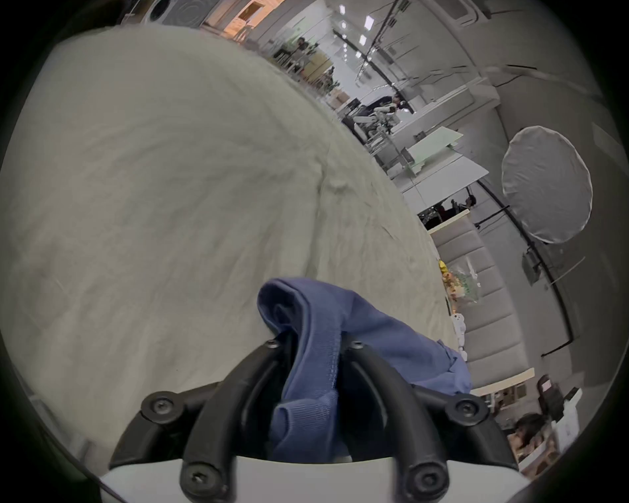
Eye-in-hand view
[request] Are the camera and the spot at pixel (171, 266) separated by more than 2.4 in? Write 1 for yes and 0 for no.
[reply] 1
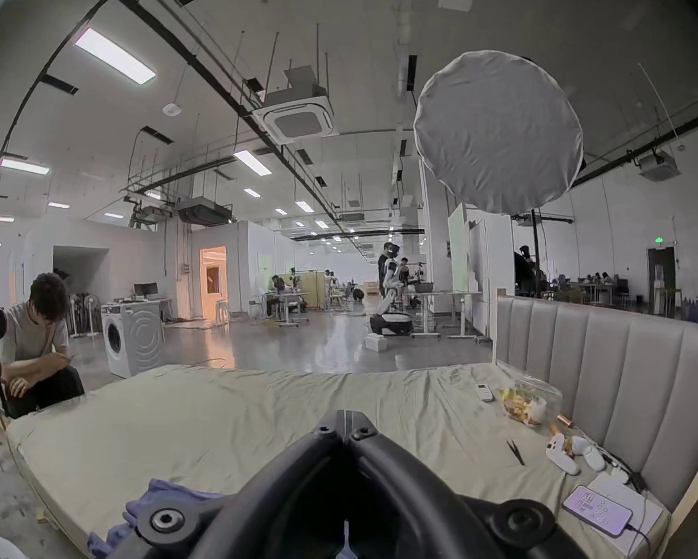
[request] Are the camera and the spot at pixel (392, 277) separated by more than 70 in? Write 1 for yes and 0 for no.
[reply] 1
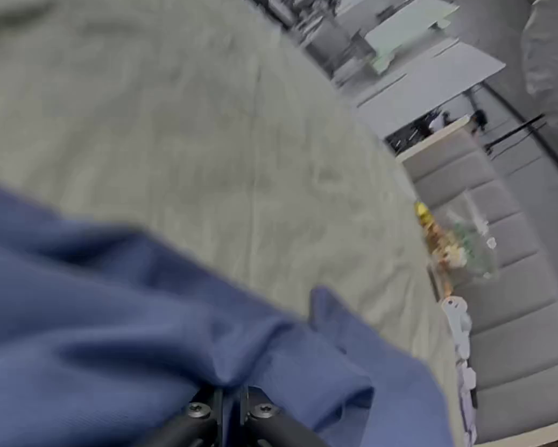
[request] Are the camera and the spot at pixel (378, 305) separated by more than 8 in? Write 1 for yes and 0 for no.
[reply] 1
